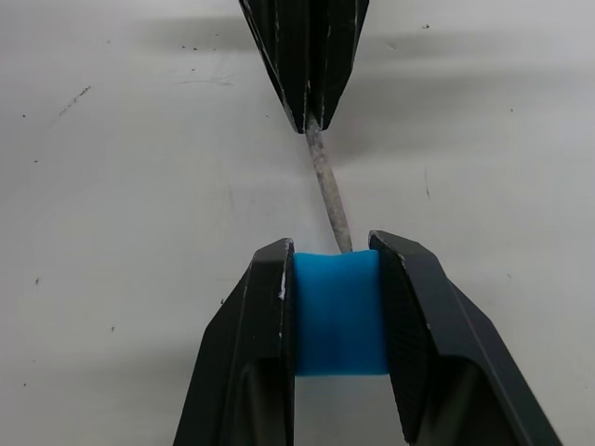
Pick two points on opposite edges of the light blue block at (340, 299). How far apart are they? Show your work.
True size ≈ 2.7 cm
Endpoints: (339, 254), (342, 374)
Apparent size = √((342 − 339)² + (374 − 254)²) = 120 px
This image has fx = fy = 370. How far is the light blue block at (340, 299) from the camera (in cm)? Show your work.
Depth = focal length × true size ÷ apparent size = 370 × 2.7 ÷ 120 = 8.3 cm
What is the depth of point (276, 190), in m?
0.123
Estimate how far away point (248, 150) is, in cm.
12.8
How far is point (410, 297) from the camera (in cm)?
6.7
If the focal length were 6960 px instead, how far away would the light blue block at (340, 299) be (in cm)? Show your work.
Depth = focal length × true size ÷ apparent size = 6960 × 2.7 ÷ 120 = 156.6 cm
